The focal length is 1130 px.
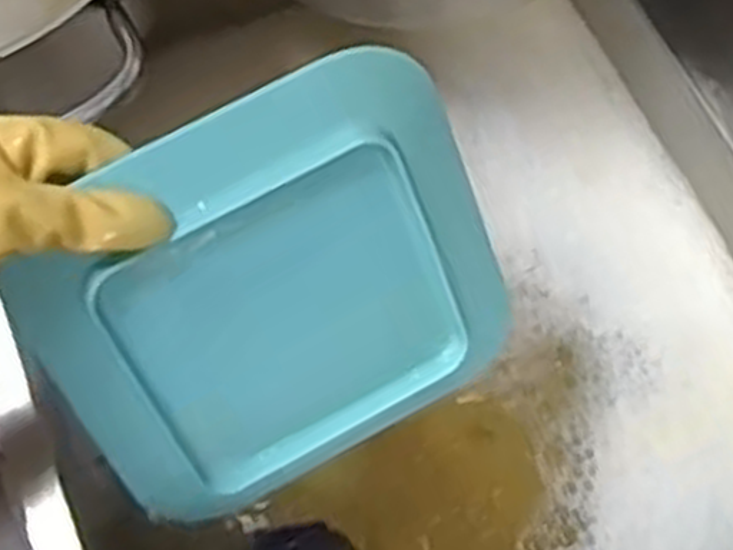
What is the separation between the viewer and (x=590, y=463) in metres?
0.69

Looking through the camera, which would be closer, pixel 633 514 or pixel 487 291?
pixel 487 291

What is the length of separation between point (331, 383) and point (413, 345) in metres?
0.04

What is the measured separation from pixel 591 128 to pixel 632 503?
24.3 centimetres

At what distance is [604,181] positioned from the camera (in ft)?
2.45

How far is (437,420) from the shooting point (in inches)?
27.64

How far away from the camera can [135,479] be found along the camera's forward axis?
558 mm

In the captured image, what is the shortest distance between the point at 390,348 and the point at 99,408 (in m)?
0.14

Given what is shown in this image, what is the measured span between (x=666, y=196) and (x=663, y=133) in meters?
0.04

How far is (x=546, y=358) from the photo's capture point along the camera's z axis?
70.8cm

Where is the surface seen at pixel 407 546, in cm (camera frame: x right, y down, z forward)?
(2.4, 15.8, 68.1)

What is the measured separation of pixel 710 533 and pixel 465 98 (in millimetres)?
316

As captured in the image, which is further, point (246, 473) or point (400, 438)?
point (400, 438)

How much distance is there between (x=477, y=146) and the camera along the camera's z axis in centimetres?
77.0

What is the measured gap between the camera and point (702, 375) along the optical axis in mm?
700

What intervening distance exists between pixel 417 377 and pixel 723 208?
26.6 cm

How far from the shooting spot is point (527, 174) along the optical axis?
29.91 inches

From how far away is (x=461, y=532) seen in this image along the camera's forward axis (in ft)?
2.23

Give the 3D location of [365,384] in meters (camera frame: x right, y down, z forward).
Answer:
(0.000, 0.054, 0.568)

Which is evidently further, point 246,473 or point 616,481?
point 616,481

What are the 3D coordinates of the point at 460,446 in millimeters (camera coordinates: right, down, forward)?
(57, 102, 697)
